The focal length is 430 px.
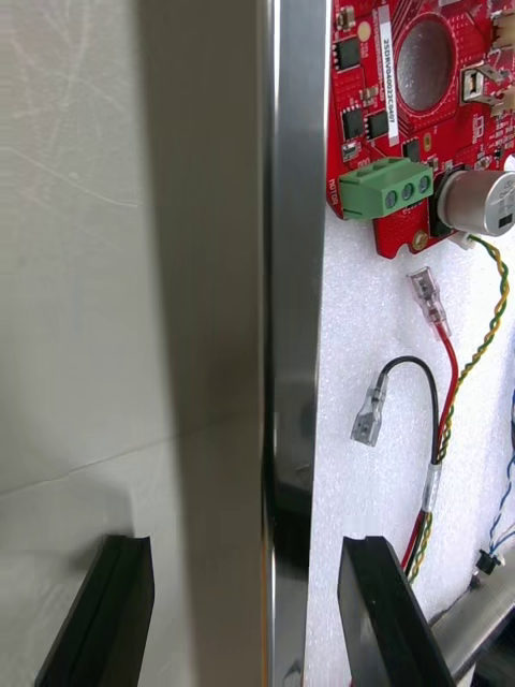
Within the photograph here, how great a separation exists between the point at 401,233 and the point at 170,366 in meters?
0.072

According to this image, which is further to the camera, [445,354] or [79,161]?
[445,354]

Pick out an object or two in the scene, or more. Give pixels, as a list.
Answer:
- short black cable (433, 393)

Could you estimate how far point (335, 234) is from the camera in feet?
0.352

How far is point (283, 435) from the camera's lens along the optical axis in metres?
0.080

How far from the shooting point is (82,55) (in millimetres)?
69

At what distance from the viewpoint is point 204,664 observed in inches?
5.28

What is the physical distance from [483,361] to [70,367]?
161mm

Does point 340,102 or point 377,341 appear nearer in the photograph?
point 340,102

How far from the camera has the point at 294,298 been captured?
7.2 cm

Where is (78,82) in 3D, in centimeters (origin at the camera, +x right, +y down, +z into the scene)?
(-2.8, -4.4, 7.0)

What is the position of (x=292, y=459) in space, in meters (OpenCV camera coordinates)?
(0.009, 0.023, 0.083)

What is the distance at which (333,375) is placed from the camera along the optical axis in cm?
12.1

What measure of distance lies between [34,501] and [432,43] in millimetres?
143

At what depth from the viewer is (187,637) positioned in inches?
5.04

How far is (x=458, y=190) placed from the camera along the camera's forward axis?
11.1 centimetres

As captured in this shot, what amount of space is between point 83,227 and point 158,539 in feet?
0.260

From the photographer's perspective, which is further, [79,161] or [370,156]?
[370,156]
